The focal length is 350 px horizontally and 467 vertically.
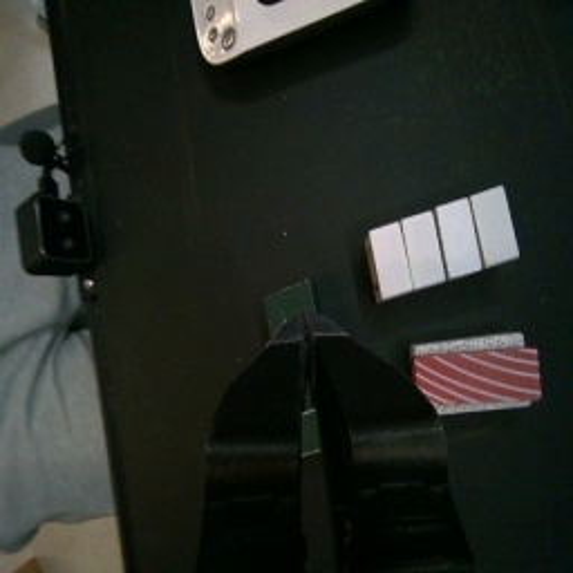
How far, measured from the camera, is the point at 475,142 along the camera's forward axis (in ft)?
0.928

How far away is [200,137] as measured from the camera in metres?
0.330

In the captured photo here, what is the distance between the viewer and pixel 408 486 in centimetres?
7.1

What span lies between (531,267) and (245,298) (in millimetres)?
227

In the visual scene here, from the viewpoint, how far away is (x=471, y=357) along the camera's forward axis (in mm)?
237

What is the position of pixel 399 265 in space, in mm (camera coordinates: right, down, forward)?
(78, -10, 245)

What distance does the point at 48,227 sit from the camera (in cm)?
29.1

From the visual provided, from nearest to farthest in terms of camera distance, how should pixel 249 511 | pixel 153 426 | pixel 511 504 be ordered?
pixel 249 511 → pixel 511 504 → pixel 153 426

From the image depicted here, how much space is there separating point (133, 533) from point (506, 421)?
12.22 inches

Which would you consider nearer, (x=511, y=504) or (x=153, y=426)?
(x=511, y=504)

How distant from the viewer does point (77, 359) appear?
1.367 ft

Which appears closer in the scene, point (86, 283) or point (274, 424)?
point (274, 424)

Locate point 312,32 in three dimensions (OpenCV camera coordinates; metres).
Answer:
(0.021, -0.168, 0.311)

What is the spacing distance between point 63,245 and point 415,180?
300mm

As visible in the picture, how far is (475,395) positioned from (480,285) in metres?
0.070

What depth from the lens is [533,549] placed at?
0.246 m

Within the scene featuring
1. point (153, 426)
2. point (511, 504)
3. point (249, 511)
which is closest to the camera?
point (249, 511)

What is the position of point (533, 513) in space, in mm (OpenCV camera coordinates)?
(175, 123, 248)

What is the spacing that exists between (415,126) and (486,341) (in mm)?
142

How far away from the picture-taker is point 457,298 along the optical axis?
27.3 cm

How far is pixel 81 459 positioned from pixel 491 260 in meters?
0.447

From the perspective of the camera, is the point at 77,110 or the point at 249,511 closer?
the point at 249,511

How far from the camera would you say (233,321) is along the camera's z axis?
0.304 metres
